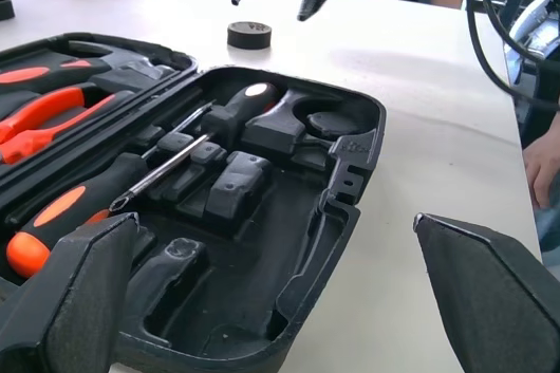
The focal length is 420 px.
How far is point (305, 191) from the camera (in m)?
0.24
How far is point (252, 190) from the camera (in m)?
0.21
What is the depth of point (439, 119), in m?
0.34
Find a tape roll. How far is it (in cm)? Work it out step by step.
Position in the image: (250, 33)
Opposite edges: (227, 35), (271, 35)
Size in the image = 271 − 227 = 44 px
Physical size ≈ 4.8 cm
Depth = focal length × physical size ÷ size in the image = 420 × 4.8 ÷ 44 = 45.8 cm
